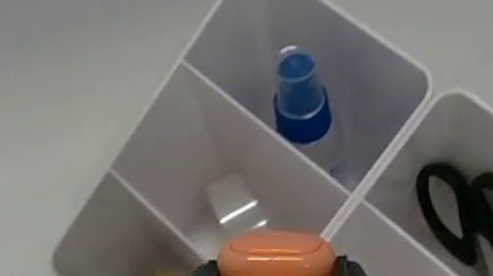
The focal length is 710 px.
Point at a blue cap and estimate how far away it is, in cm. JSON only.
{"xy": [303, 113], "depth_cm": 27.5}
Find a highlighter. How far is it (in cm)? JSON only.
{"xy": [275, 275], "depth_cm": 13.4}
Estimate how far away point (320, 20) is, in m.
0.276
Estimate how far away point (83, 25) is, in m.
0.443
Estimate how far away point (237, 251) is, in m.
0.138
